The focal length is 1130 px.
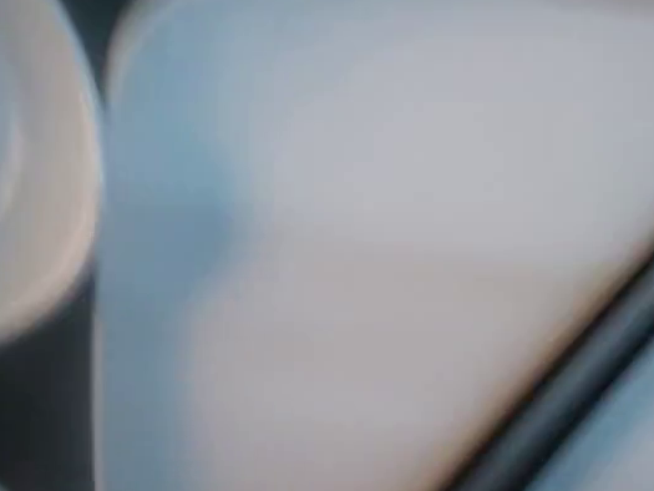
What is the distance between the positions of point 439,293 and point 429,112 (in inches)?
1.89

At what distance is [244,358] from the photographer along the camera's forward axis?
31.0 cm

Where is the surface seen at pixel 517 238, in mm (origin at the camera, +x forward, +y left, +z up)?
(293, -50, 2)

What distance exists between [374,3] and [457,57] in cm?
2.5

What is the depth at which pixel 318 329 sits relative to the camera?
306 millimetres

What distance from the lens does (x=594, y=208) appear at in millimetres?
289

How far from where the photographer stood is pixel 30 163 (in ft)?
1.008

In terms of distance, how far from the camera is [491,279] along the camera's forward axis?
0.296 meters

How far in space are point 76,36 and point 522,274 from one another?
5.26 inches

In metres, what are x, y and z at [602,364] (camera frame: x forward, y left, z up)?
(0.295, -0.073, -0.031)

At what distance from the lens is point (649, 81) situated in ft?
0.920

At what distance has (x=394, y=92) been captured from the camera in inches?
11.43

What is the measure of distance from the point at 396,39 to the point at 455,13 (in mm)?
16

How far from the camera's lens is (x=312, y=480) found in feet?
1.027

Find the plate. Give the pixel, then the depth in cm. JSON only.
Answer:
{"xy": [386, 242], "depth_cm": 29.9}
